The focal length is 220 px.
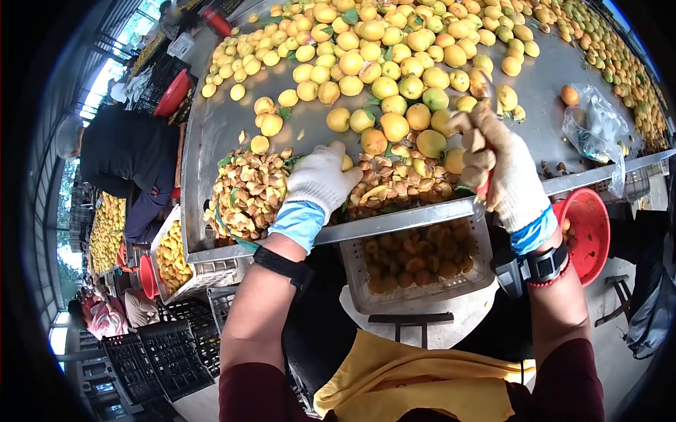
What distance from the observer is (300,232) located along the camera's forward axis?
264 millimetres

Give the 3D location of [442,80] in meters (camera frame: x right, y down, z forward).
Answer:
(0.165, -0.262, 0.337)

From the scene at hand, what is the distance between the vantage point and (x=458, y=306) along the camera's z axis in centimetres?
70.5

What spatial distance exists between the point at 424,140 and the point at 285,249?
26.8 centimetres

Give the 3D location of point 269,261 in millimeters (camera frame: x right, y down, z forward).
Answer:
(-111, 57, 252)

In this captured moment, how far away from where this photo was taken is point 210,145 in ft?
1.734

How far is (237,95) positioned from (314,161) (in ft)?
1.435

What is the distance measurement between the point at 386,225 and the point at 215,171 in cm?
50.4

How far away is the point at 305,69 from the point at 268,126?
16.4cm

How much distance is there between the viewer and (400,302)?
1.575 ft

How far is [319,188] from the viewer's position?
287 millimetres

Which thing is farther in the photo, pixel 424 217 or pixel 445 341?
pixel 445 341

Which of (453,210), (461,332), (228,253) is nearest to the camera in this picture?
(453,210)

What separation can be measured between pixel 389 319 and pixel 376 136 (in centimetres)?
65.4

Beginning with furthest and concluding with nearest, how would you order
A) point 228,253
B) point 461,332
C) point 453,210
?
point 461,332, point 228,253, point 453,210

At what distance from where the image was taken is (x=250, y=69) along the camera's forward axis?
0.487 metres

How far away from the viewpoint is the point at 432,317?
70.4 centimetres

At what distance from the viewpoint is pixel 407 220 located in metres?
0.312

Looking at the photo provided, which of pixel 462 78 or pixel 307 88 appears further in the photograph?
pixel 307 88

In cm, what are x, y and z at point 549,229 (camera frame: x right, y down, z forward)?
(21.1, 1.5, 16.8)

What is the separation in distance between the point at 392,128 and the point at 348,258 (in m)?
0.319

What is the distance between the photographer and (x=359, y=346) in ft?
1.152

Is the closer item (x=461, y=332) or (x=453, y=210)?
(x=453, y=210)
